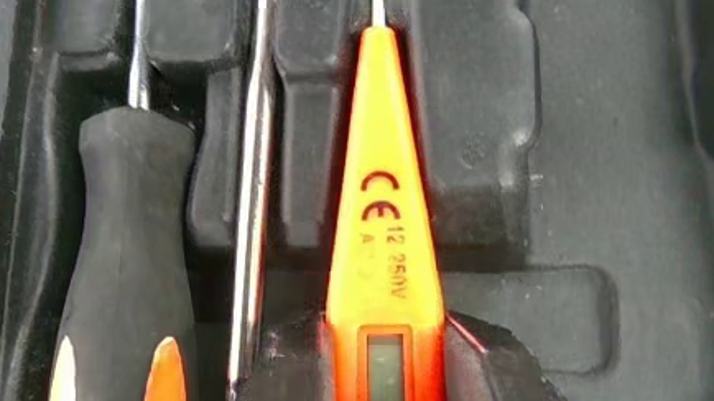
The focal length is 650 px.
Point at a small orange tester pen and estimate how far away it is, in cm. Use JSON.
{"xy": [384, 299], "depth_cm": 9.1}
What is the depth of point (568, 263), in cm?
11.1
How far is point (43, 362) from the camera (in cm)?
10.9
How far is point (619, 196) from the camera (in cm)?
11.2
